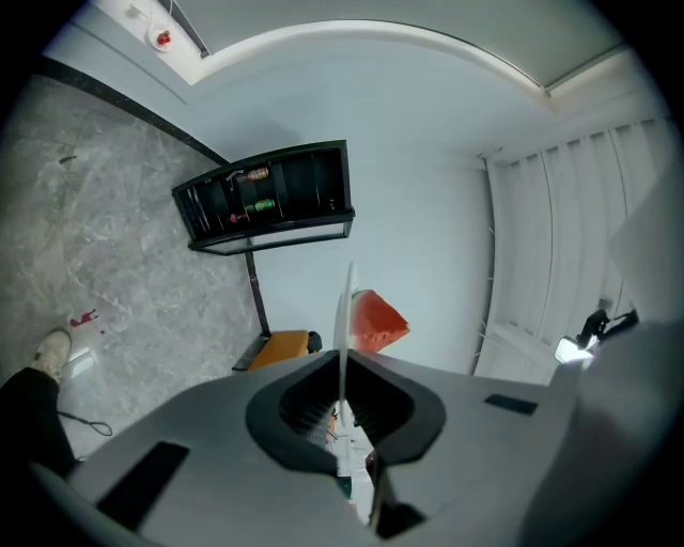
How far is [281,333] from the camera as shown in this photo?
162.7 cm

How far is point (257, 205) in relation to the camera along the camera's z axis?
913 mm

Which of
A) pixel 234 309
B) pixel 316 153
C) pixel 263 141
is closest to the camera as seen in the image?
pixel 316 153

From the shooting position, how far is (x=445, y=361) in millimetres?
1673

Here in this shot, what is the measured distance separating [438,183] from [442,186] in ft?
0.185

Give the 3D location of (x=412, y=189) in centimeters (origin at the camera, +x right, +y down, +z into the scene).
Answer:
(67.6, -81.0, 138.0)

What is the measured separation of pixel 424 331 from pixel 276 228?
1.732 meters

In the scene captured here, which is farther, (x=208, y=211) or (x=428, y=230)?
(x=428, y=230)

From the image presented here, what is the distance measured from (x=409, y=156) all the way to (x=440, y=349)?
84.78 inches

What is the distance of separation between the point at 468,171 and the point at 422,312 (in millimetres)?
1633

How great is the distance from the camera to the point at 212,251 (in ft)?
3.315

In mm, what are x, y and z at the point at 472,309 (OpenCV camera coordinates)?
(1540, 421, 1567)

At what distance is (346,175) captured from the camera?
0.720m

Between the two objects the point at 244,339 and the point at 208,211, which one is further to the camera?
the point at 244,339

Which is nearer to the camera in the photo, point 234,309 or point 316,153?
point 316,153

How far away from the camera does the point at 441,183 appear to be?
1354 millimetres

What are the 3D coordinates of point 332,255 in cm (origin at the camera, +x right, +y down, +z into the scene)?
(-8.2, -16.4, 148.7)

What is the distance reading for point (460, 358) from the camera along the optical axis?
1.671m

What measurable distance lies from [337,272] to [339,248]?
0.759ft

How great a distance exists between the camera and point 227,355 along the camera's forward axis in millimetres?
1052

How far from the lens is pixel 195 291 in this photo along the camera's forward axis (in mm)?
856

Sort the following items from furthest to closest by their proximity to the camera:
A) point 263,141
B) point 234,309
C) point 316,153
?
1. point 234,309
2. point 263,141
3. point 316,153

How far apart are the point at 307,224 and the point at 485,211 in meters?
1.923
